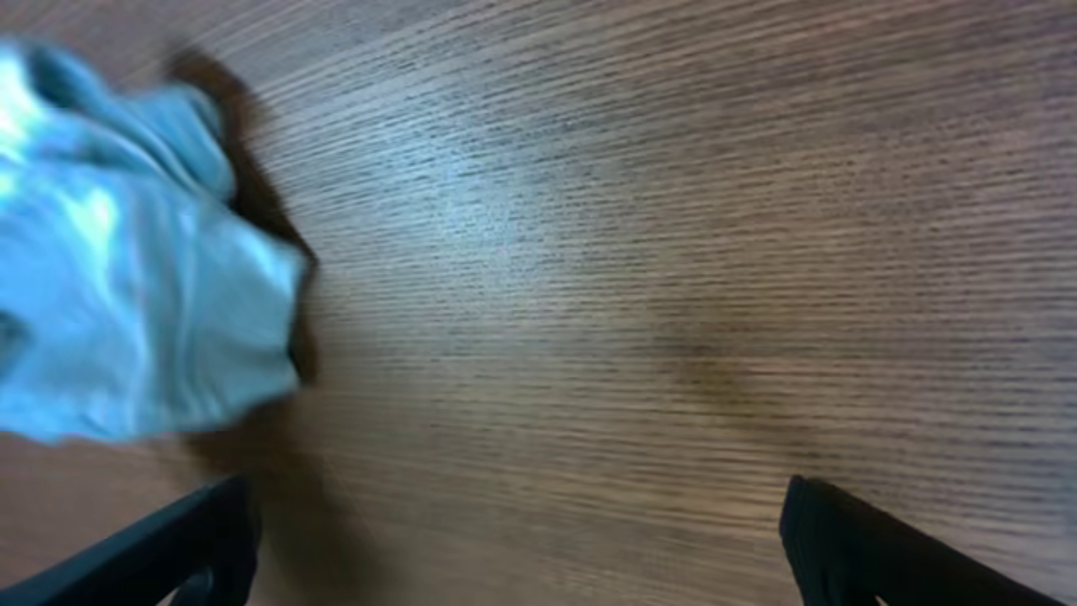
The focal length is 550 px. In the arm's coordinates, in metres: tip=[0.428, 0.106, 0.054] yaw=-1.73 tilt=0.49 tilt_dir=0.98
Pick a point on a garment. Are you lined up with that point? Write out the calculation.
Garment: pixel (152, 287)
Spot straight below the gripper: (634, 380)
Gap right in the image ~ -0.175 m
Gap up in the image ~ 0.015 m
Image right, in the arm's axes = (cos(yaw), sin(yaw)) = (cos(-1.73), sin(-1.73)) = (-0.159, -0.987)
Image up, in the arm's axes = (-sin(yaw), cos(yaw)) = (0.987, -0.159)
Move = gap right * image right + gap up * image up = -0.175 * (-0.159, -0.987) + 0.015 * (0.987, -0.159) = (0.043, 0.170) m
Goal = tip + move = (0.428, 0.106) + (0.043, 0.170) = (0.471, 0.276) m
Length of the move = sqrt(0.043**2 + 0.170**2) = 0.175 m
Lined up (within 0.02 m)? 0.175 >= 0.02, so no
